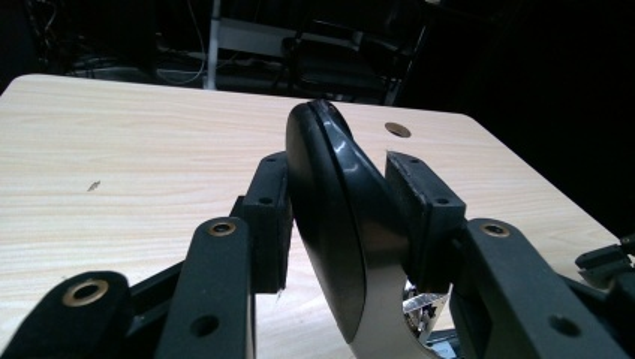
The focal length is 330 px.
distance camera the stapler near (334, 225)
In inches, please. 3.0 inches
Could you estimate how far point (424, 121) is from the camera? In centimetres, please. 64.3 centimetres
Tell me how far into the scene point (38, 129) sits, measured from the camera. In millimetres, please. 339 millimetres
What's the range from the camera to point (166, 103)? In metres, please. 0.439 metres
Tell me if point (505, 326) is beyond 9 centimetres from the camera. nope
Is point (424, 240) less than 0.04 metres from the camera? nope
